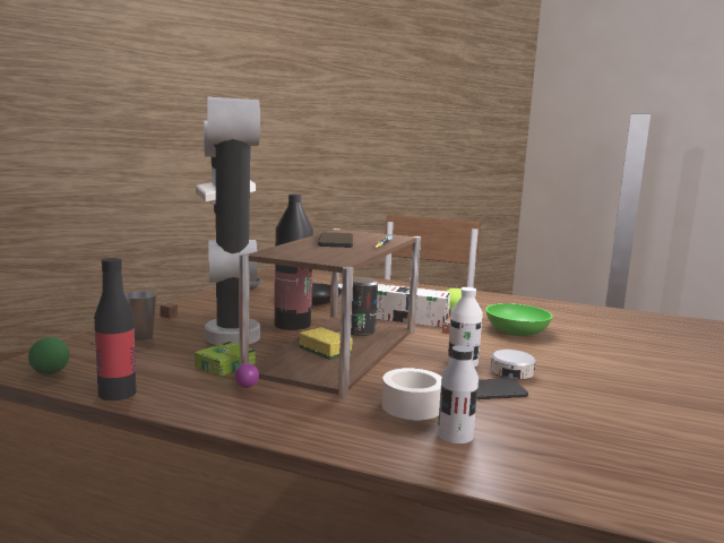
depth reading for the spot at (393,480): 0.8 m
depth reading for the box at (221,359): 1.1 m
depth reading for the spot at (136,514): 1.9 m
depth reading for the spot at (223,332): 1.3 m
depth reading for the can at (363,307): 1.3 m
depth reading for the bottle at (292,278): 1.4 m
